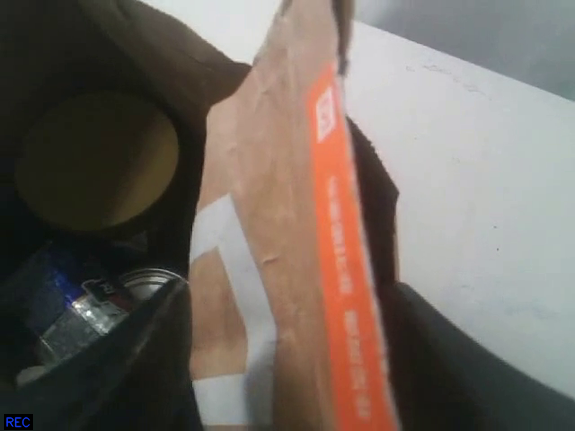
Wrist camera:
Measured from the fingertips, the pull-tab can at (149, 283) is 175 millimeters away.
